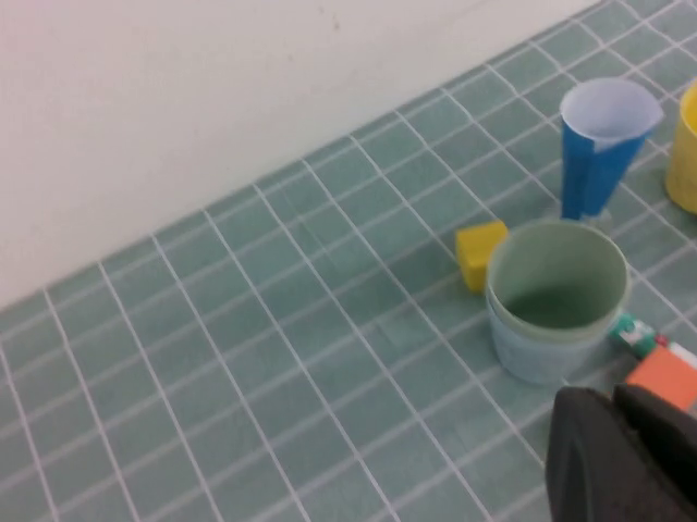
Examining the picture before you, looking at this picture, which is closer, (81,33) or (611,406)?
(611,406)

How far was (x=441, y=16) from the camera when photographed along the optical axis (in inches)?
22.47

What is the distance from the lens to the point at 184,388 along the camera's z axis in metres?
0.487

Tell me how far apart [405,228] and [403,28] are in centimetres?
17.0

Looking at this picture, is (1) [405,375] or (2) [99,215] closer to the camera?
(1) [405,375]

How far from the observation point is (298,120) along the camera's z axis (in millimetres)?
569

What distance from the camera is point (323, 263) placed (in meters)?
0.533

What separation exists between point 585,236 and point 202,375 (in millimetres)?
285

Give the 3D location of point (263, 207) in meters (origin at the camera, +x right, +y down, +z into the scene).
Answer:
(-0.077, -0.054, 0.575)

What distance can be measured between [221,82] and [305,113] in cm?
8.8

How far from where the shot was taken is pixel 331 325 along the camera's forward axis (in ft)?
1.639

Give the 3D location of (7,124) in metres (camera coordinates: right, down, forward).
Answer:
(-0.228, -0.096, 0.442)

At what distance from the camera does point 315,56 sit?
531 mm

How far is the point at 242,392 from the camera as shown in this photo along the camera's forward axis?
1.570 feet

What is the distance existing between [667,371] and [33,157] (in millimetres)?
443

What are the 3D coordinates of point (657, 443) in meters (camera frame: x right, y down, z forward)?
(0.043, 0.025, 0.094)

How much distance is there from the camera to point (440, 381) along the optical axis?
462mm

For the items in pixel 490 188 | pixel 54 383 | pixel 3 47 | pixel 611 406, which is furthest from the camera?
pixel 490 188

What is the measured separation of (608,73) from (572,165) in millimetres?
225

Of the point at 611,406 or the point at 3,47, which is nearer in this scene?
the point at 611,406

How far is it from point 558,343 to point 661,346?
0.298 feet

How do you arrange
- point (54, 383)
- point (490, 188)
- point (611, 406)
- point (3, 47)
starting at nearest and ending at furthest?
point (611, 406) → point (3, 47) → point (54, 383) → point (490, 188)

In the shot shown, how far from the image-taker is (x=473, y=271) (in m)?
0.472
